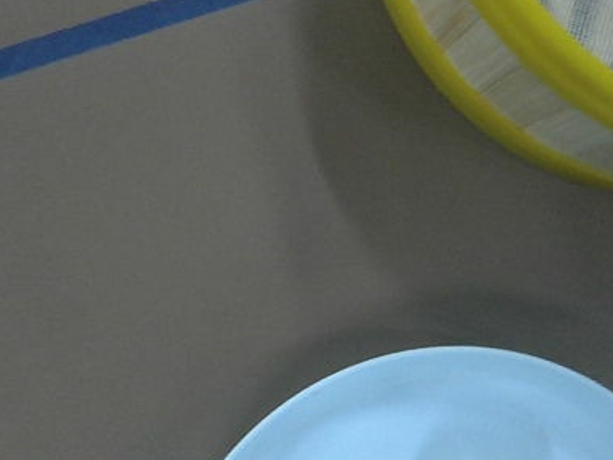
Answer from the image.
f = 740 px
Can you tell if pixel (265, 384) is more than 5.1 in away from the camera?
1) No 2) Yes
2
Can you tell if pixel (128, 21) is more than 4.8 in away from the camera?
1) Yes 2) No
1
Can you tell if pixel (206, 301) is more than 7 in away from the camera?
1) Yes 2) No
1
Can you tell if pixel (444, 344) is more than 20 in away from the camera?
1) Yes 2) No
2
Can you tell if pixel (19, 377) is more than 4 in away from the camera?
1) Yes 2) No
1
